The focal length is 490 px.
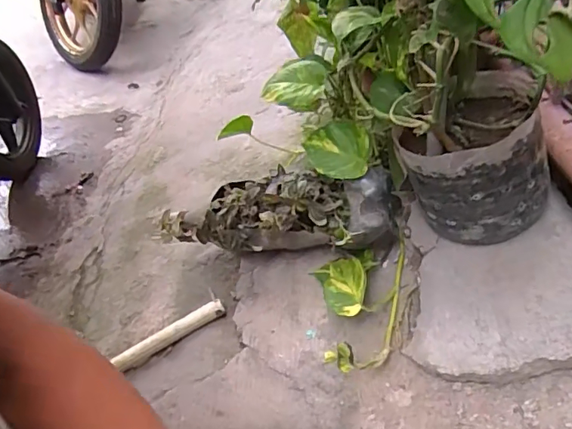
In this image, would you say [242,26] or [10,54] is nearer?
[10,54]

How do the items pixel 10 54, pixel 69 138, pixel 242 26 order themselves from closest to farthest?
pixel 10 54 < pixel 69 138 < pixel 242 26

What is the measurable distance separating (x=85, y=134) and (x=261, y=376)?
1.200 meters

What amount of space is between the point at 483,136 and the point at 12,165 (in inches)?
46.28

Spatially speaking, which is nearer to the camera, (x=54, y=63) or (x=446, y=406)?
(x=446, y=406)

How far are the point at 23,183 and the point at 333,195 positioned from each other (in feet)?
3.379

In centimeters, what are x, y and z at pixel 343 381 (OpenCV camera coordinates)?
(6.3, 18.3, 53.9)

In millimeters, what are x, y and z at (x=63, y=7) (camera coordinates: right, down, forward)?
(-883, -821, 1951)

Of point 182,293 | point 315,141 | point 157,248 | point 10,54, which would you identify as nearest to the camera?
point 315,141

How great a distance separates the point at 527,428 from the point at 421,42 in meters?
0.371

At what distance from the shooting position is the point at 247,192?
2.179 feet

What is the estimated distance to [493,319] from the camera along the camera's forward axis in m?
0.513

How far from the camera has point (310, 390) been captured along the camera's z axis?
54.0 centimetres

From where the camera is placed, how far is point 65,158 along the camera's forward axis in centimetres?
139.6

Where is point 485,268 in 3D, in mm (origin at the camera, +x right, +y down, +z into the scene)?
(226, 61, 559)

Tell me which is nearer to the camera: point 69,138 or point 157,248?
point 157,248

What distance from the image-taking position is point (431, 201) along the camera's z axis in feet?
1.834

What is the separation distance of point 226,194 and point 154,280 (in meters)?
0.201

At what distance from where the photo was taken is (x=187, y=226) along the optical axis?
69.9 cm

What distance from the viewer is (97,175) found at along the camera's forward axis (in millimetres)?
1270

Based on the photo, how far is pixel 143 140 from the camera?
1329 mm

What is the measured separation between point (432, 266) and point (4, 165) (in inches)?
43.75

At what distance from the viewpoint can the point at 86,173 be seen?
1.282 meters
